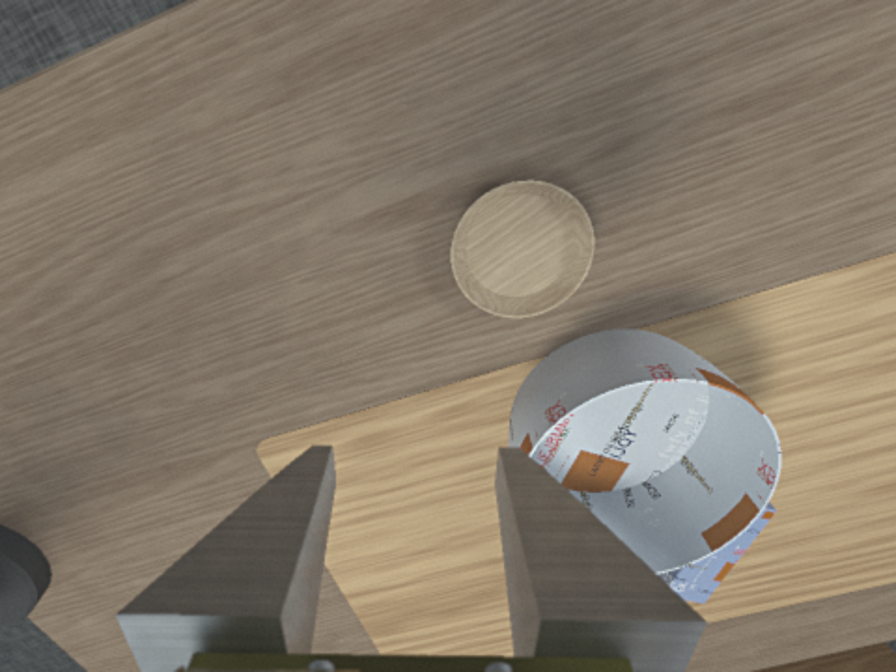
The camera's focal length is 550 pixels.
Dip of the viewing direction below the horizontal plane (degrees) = 62
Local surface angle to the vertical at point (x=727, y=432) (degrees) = 8
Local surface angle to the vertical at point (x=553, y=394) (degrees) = 3
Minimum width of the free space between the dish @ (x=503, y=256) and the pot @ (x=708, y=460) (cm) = 3
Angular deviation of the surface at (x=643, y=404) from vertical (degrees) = 90
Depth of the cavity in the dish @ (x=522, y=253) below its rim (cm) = 1
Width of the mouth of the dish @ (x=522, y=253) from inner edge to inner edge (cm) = 7
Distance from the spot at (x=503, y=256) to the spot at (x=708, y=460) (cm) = 18
